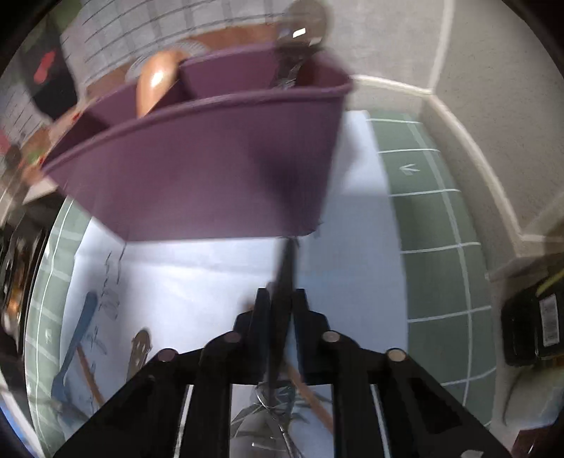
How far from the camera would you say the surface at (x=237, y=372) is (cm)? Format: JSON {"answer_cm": 6.8}
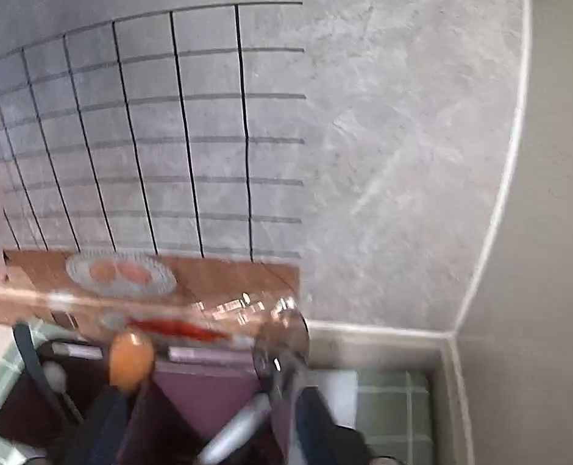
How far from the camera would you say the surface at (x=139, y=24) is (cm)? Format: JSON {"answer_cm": 20.3}
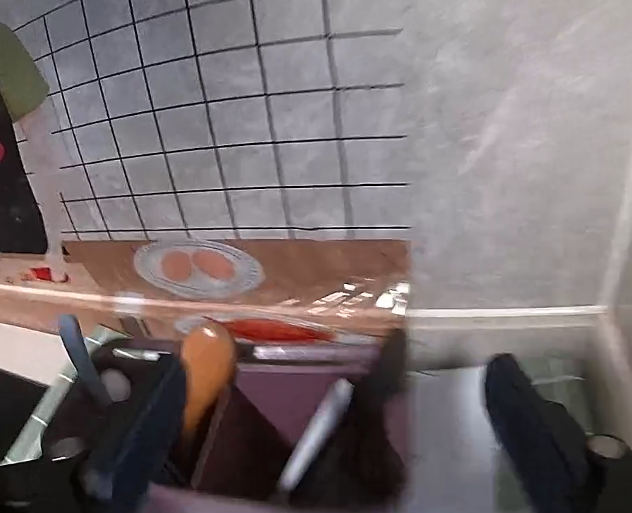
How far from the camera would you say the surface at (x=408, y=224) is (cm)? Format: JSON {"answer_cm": 27.0}
